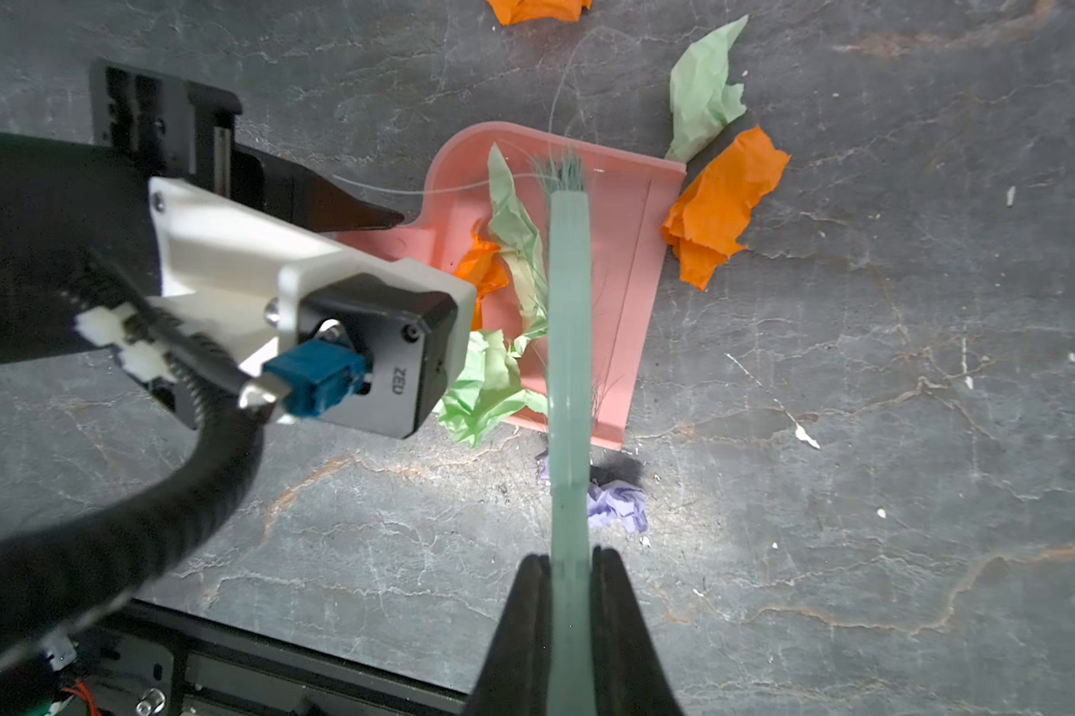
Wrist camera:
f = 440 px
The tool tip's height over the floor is 153 mm.
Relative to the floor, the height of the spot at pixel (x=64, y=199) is 148 mm.
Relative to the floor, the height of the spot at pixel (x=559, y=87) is 0 mm.
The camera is 244 mm above the floor.
